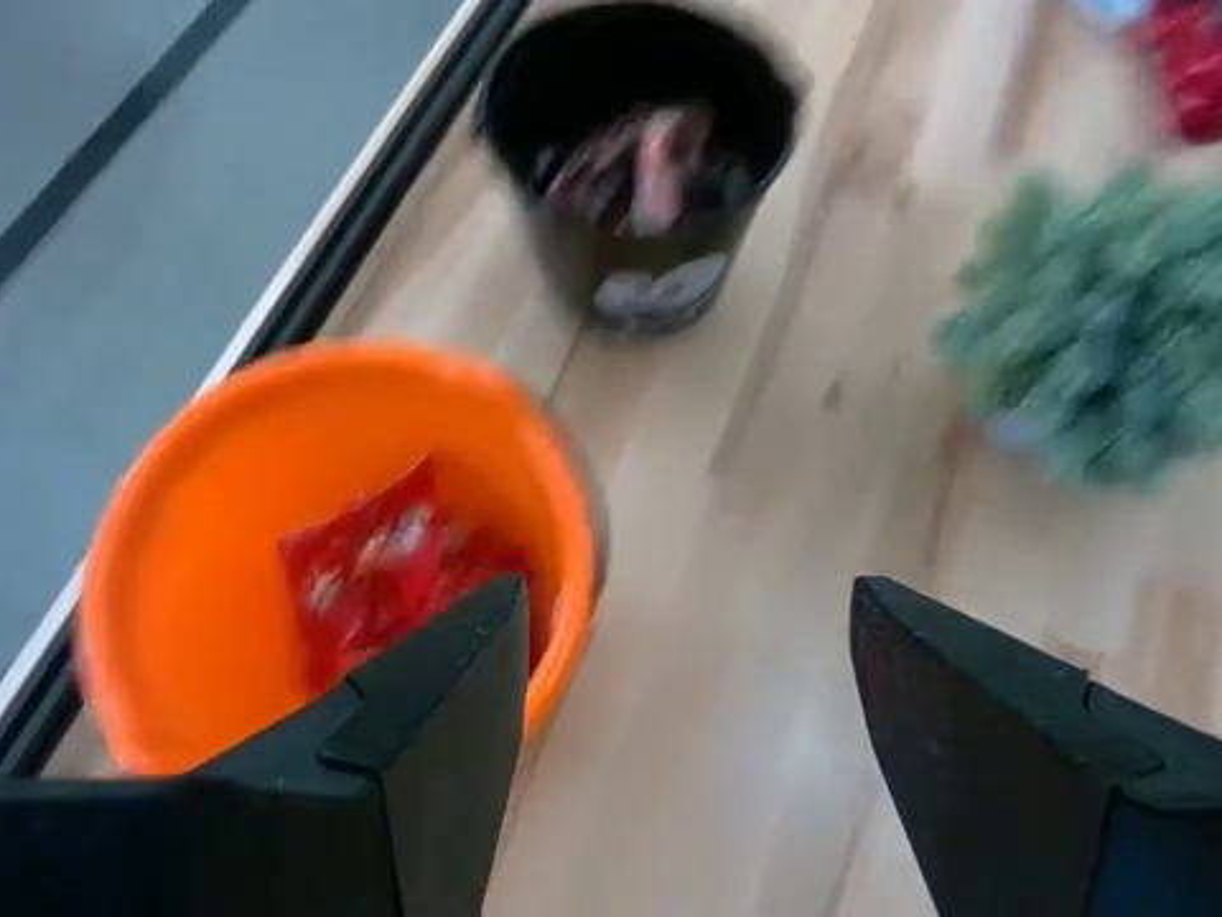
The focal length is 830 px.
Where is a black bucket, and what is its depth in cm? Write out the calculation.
Pixel: (602, 62)
Endpoints: (484, 85), (751, 218)
Size in pixels = √((751 - 484)² + (218 - 85)²) = 298 px
Physical size ≈ 14.0 cm
Depth = focal length · physical size / size in pixels = 830 · 14.0 / 298 = 39.0 cm
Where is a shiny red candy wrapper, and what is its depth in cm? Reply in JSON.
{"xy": [383, 564], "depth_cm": 33.6}
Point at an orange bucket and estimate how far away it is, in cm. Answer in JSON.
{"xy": [309, 431], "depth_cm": 32.3}
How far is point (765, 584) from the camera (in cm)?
40.7
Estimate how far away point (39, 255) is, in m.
1.494
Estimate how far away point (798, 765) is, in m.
0.376
